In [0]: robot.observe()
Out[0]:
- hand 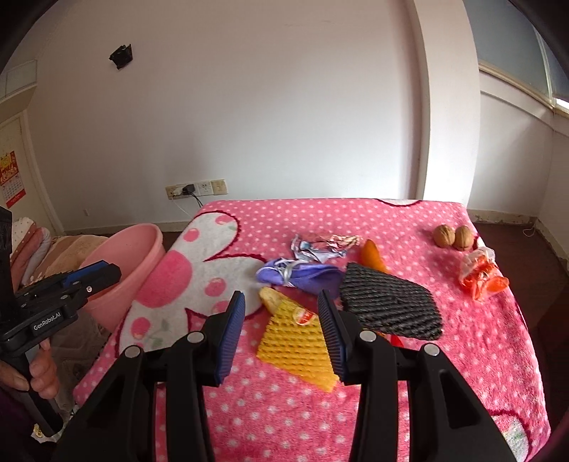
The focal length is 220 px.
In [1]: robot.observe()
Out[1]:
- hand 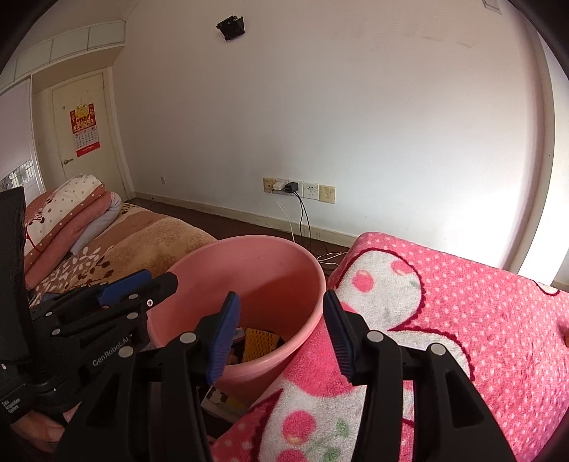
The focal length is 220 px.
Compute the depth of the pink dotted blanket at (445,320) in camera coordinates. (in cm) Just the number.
19.5
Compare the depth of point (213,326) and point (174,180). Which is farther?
point (174,180)
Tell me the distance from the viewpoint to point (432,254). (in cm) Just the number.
27.5
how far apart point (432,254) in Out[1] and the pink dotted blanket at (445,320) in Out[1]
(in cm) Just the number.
11.4
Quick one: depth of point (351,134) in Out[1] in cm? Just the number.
82.5
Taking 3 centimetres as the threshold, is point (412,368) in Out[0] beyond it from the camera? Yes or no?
Yes.
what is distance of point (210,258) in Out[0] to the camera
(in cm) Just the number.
31.3
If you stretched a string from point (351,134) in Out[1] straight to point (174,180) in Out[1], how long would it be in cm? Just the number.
159.6
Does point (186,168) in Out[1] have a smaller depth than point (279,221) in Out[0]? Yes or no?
No.
